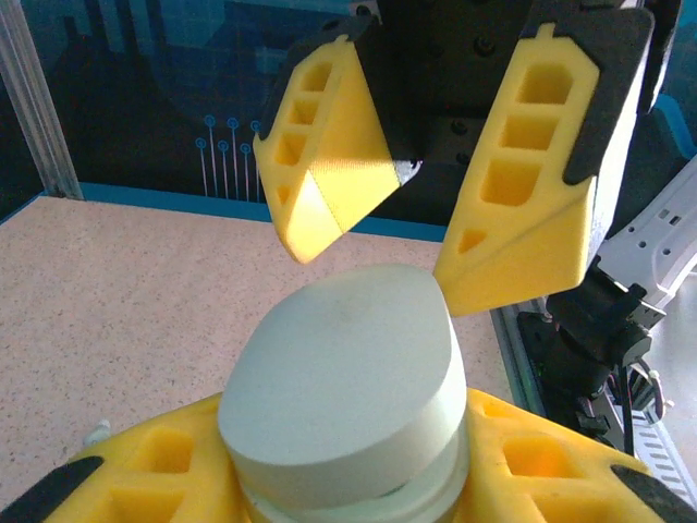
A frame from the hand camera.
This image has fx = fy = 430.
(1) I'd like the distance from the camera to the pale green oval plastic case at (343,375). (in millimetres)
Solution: Roughly 64 millimetres from the viewpoint.
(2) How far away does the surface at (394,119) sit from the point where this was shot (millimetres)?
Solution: Somewhere near 148 millimetres.
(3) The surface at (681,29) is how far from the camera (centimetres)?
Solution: The camera is 53.3 centimetres from the surface at (681,29).
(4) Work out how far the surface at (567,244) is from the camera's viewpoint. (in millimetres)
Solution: Estimated at 87 millimetres.
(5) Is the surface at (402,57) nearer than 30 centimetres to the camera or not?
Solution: Yes.
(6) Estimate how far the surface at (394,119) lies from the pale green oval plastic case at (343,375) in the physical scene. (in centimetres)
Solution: About 10.9 centimetres, straight-line.
